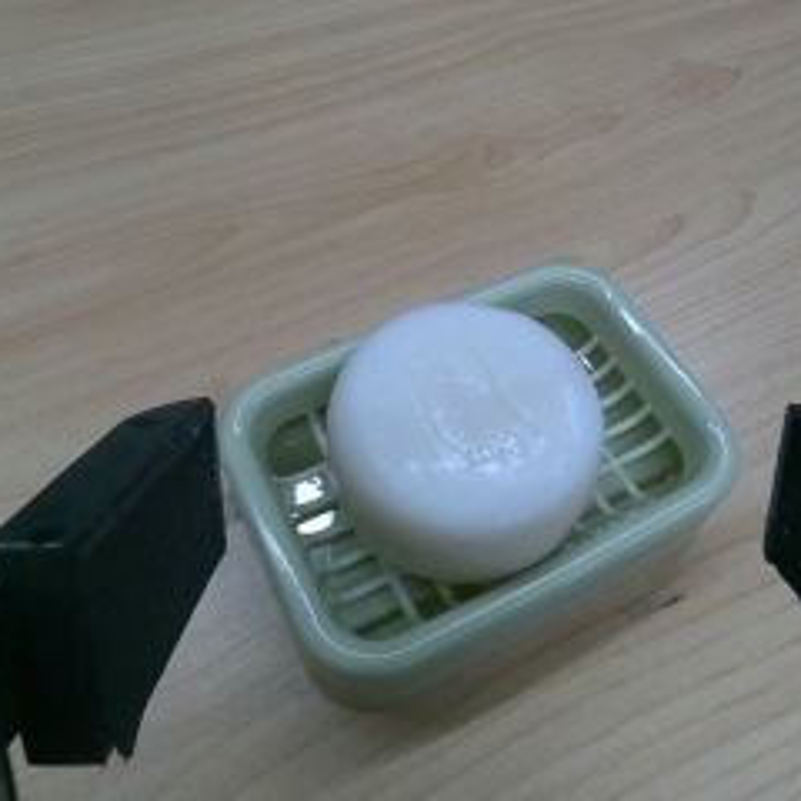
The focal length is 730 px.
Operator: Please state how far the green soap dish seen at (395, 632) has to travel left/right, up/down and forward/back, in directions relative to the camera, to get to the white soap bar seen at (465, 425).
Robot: right by 16 millimetres, then up by 50 millimetres, then back by 11 millimetres
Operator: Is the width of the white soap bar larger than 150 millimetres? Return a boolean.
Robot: false
